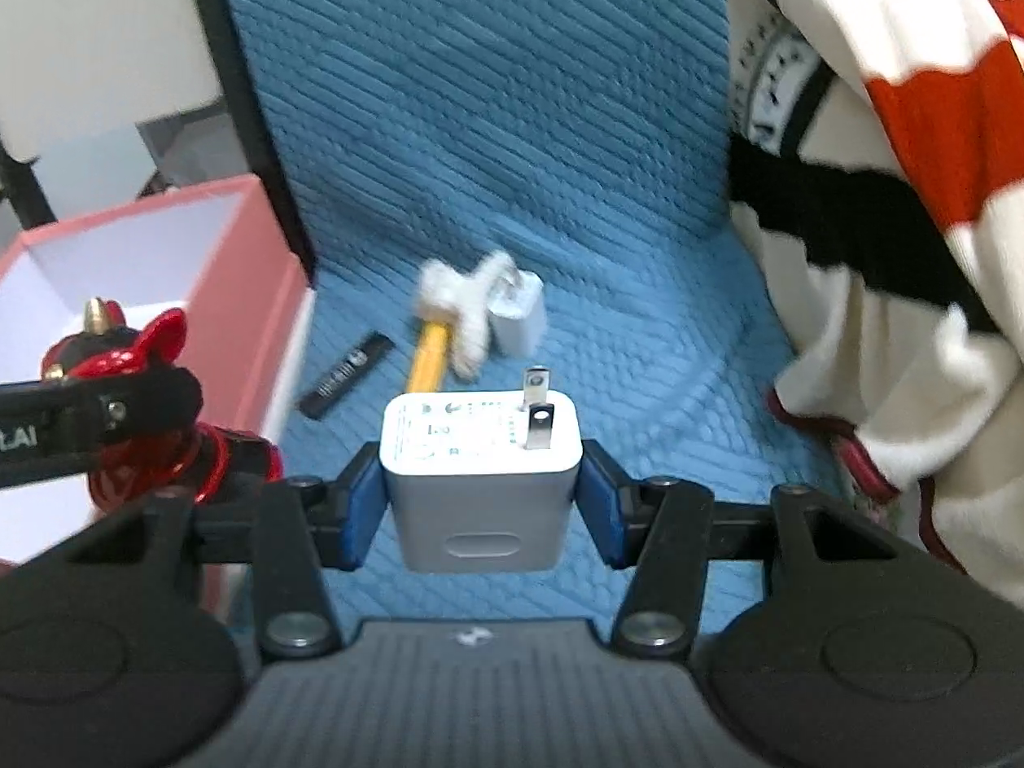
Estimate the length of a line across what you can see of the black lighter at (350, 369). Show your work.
Real size ≈ 9.0 cm
Endpoints: (302, 415), (387, 335)
Size in pixels = √((387 - 302)² + (415 - 335)²) = 117 px
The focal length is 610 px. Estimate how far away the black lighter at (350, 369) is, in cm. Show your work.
Depth = focal length · real size / size in pixels = 610 · 9.0 / 117 = 46.9 cm
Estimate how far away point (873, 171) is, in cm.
27.9
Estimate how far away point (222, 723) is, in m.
0.041
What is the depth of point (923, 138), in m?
0.228
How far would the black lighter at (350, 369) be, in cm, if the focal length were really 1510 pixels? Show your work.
Depth = focal length · real size / size in pixels = 1510 · 9.0 / 117 = 116.2 cm
